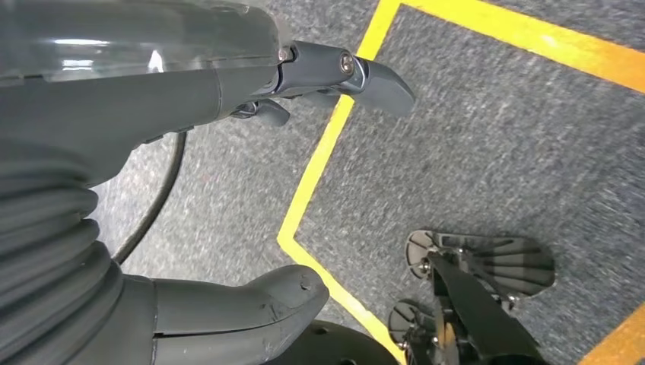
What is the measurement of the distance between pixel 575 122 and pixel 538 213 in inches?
3.37

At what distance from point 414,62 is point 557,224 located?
0.215 meters

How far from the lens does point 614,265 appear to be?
27.6 centimetres

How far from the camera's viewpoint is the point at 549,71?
11.33 inches

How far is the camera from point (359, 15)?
398 millimetres

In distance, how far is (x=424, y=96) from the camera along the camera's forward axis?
35.9 cm

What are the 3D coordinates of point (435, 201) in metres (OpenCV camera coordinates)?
(0.125, 0.018, 0.365)

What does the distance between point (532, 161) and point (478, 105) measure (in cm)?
7.4

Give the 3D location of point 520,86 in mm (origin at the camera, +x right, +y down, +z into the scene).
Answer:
(184, -92, 303)

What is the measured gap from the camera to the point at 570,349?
0.990 feet

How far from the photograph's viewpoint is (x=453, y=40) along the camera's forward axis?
33.4 cm

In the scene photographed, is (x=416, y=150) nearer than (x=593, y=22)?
No

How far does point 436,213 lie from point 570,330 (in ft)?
0.522

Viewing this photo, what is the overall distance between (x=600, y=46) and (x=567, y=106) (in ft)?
0.166

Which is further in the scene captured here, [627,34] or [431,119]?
[431,119]

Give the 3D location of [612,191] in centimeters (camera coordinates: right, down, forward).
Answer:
(24.2, 0.5, 27.2)

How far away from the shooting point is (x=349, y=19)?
15.98 inches

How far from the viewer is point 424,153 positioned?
0.366m

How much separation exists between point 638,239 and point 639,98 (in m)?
0.113

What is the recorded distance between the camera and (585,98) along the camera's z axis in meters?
0.275
